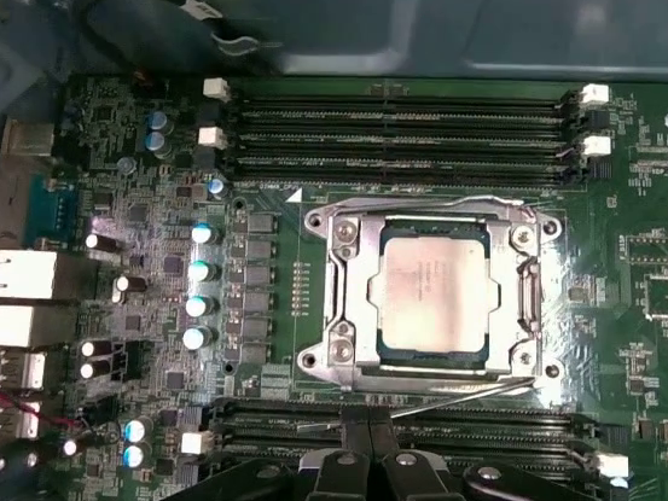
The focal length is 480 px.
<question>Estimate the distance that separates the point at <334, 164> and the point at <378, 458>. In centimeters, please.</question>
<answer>roughly 12 cm</answer>
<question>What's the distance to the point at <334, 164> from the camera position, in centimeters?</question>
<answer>roughly 20 cm</answer>
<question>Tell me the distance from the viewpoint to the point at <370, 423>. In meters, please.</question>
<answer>roughly 0.15 m</answer>
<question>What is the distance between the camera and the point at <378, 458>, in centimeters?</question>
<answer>roughly 12 cm</answer>
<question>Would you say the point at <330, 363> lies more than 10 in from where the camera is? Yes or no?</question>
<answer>no</answer>
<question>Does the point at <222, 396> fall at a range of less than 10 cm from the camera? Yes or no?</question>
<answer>no</answer>
